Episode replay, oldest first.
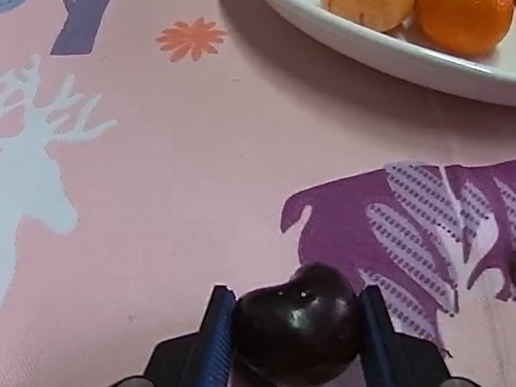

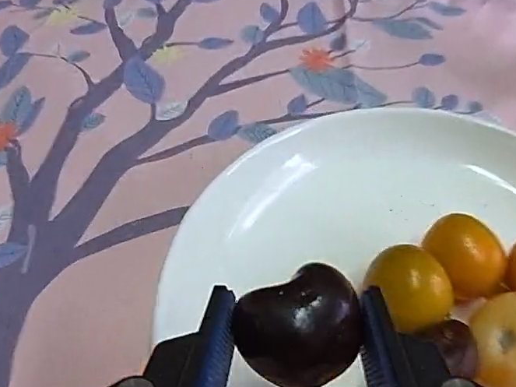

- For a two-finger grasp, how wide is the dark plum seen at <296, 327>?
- around 31 mm
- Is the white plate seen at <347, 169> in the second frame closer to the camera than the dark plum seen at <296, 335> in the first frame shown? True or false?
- false
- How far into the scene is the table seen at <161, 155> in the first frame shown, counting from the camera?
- around 172 mm
